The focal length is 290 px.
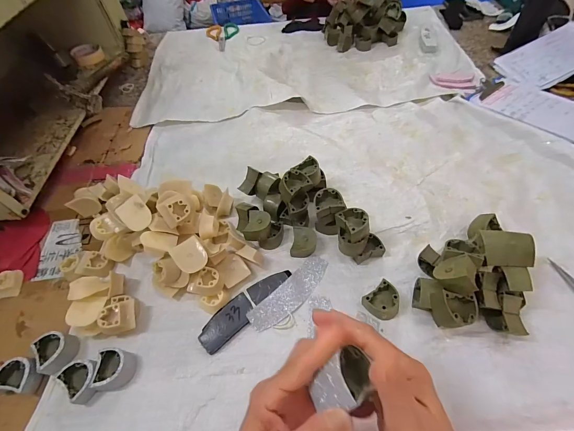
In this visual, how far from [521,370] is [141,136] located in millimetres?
799

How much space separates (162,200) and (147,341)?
0.206 m

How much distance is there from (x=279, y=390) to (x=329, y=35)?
3.099 ft

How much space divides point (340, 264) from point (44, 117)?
73.9cm

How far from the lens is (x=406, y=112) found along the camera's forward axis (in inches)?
25.46

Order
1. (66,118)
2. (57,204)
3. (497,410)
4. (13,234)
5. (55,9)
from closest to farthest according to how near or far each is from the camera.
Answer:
(497,410), (13,234), (57,204), (66,118), (55,9)

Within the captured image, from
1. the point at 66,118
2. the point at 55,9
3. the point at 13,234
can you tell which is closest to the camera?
the point at 13,234

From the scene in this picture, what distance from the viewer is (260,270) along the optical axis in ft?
1.503

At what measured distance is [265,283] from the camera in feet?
1.448

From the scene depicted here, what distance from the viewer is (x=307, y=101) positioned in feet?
2.326

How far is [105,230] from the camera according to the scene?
1.577 ft

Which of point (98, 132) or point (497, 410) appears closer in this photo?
point (497, 410)

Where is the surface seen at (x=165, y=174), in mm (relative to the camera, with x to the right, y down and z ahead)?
(-258, -86, 618)

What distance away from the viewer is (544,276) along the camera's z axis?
41.0 cm

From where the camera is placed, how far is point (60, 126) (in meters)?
0.648

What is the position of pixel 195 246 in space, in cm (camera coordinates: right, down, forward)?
(-13.0, 4.3, 41.2)

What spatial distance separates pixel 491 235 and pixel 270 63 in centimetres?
73.2

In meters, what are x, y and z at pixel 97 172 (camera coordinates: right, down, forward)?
(-0.408, -0.093, 0.628)

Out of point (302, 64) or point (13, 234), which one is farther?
point (302, 64)

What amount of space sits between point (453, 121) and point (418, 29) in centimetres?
49.7

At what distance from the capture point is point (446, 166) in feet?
1.851

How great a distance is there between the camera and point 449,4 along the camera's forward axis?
1.009 metres

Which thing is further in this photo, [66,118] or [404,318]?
[66,118]
